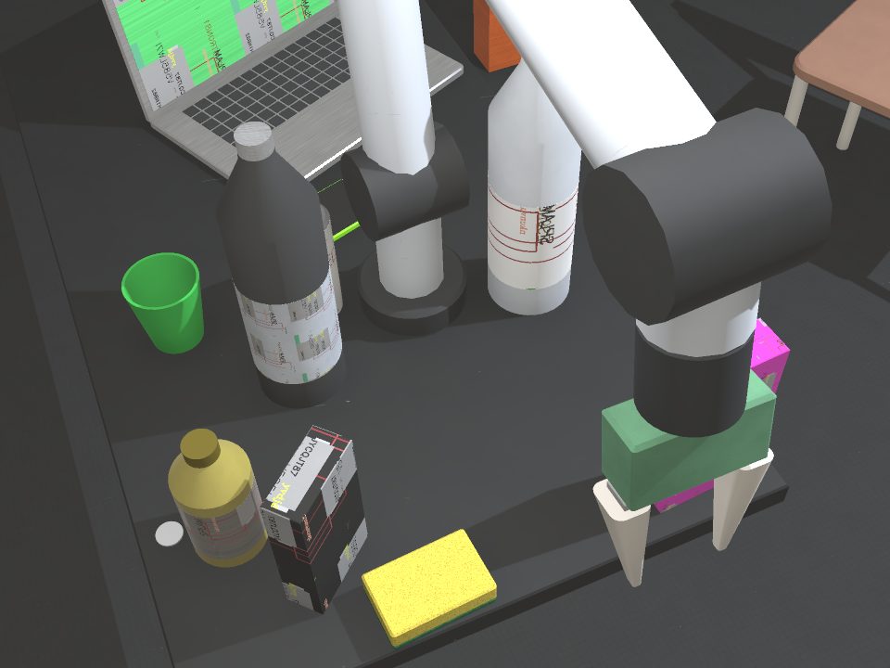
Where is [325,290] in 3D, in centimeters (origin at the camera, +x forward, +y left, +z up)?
(98.3, 10.7, 3.9)

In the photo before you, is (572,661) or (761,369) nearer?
(761,369)

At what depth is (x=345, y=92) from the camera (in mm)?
1374

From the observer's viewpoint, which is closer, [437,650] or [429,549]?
[429,549]

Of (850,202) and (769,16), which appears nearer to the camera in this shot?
(850,202)

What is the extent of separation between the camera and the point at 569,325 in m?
1.135

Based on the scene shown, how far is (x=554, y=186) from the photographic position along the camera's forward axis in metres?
1.010

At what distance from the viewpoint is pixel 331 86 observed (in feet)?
4.529

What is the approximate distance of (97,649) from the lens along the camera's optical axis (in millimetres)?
1867

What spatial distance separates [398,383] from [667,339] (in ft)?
1.723

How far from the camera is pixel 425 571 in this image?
0.929 m

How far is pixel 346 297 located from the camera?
116.8 cm

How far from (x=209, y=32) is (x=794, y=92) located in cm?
126.8

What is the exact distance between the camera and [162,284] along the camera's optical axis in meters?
1.124

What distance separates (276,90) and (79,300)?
0.384 metres

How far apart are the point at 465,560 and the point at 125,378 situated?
41.1 cm

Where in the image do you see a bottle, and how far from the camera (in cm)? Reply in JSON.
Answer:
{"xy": [529, 198], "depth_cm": 101.7}

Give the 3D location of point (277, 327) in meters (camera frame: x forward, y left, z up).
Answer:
(0.980, 0.150, 0.006)

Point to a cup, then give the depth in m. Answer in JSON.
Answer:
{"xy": [163, 289], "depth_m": 1.129}
